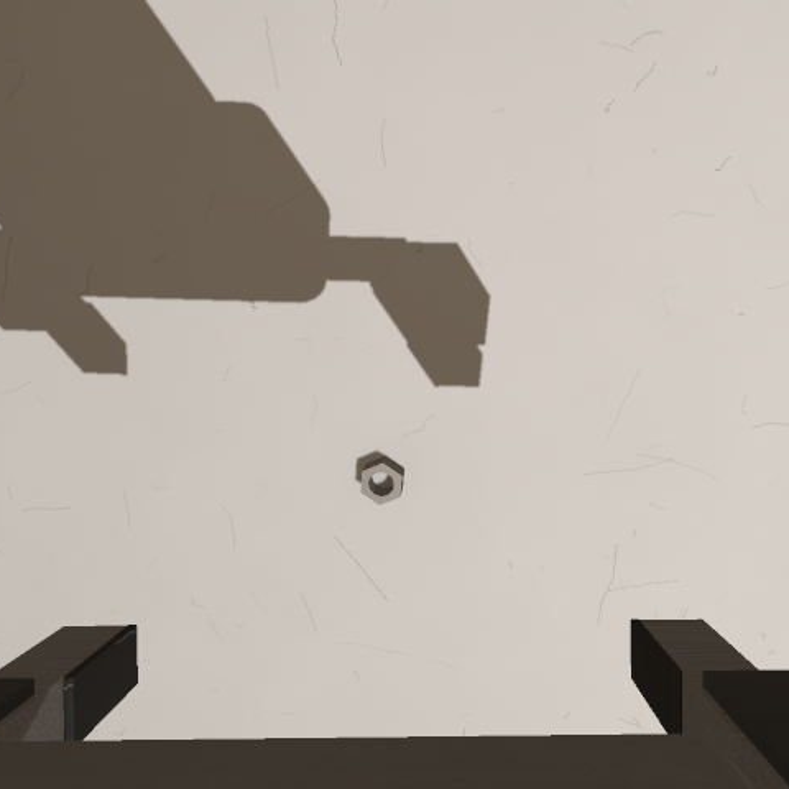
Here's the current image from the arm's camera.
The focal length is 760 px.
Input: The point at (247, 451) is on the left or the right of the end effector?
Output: left
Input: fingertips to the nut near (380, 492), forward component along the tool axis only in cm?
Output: 10.6 cm
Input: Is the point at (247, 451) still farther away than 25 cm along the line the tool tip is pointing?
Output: no
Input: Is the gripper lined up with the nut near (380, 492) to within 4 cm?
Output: yes
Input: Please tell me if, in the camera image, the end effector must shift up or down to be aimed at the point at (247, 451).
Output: up
